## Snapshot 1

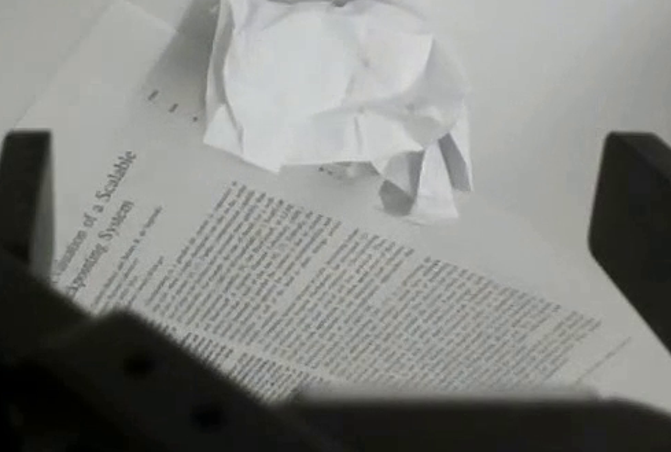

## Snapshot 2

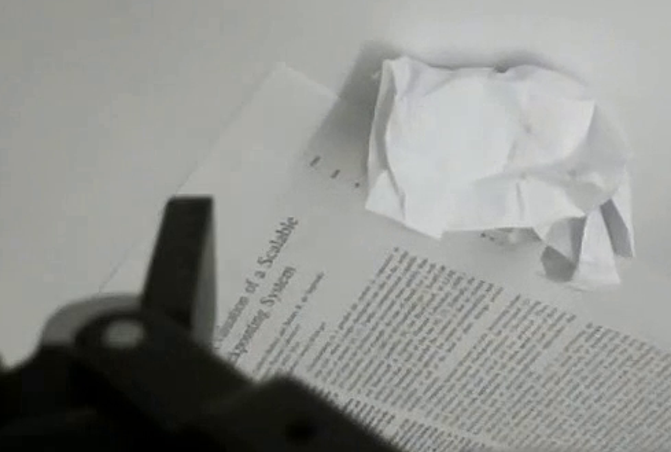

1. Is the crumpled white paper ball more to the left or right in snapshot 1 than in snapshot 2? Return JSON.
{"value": "left"}
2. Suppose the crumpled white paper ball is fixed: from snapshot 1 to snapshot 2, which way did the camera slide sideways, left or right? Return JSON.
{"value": "left"}
